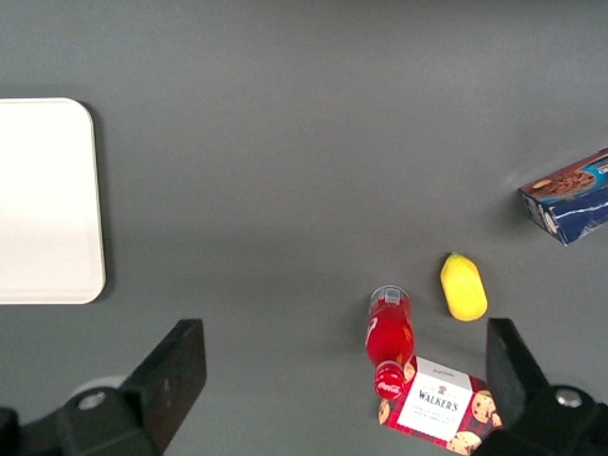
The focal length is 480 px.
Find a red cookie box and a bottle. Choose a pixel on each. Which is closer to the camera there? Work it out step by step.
Red cookie box: at (444, 408), depth ≈ 59.0 cm
Bottle: at (391, 337), depth ≈ 49.5 cm
Comparison: 49.5 < 59.0
Closer to the camera: bottle
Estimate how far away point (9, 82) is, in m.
0.596
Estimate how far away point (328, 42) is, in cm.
58.4
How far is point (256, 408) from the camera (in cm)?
63.8
